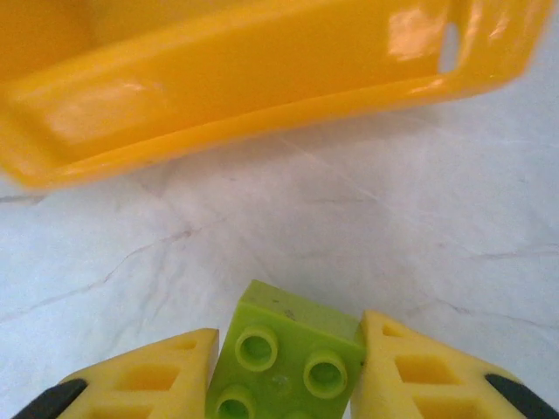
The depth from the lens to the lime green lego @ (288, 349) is 3.0 in.
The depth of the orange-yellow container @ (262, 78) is 2.5 in.
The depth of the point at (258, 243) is 4.4 in.
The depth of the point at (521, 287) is 3.9 in.
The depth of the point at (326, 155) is 4.1 in.
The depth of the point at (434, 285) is 4.0 in.
